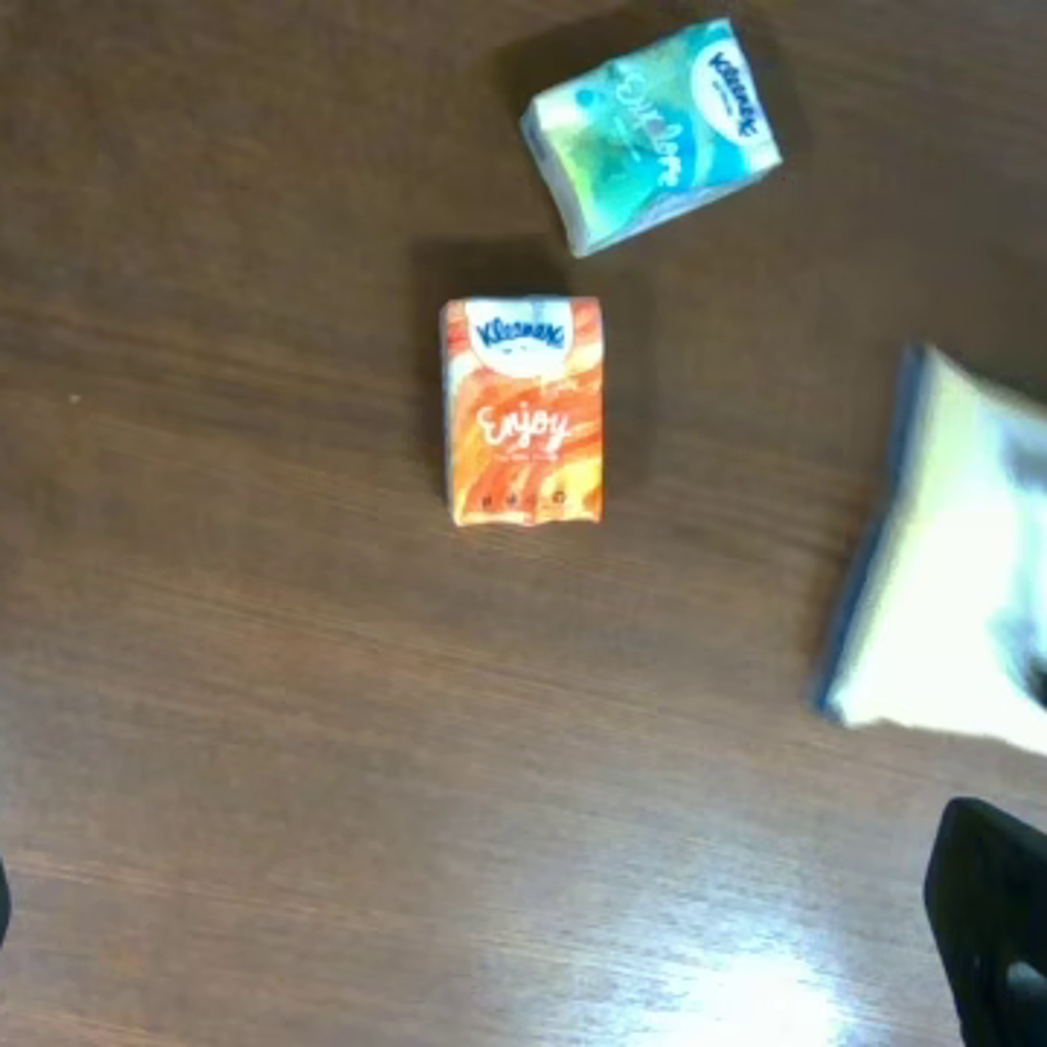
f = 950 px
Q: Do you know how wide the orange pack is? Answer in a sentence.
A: In reality, the orange pack is 51 mm wide.
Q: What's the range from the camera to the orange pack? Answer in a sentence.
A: The distance from the camera to the orange pack is 308 mm.
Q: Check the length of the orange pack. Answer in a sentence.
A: The physical length of the orange pack comes to roughly 73 mm.
